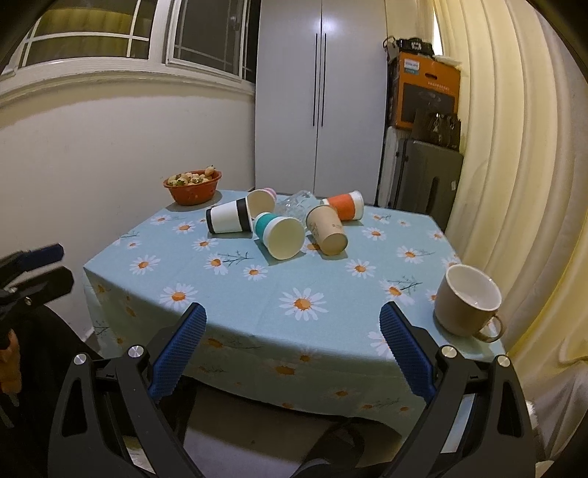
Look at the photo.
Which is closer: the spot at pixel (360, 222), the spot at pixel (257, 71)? spot at pixel (360, 222)
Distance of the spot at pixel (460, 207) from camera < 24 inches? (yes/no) no
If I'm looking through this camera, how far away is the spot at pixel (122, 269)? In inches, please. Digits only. 13.5
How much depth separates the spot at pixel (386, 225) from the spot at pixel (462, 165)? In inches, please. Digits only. 16.1
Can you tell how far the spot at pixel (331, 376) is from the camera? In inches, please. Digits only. 10.1
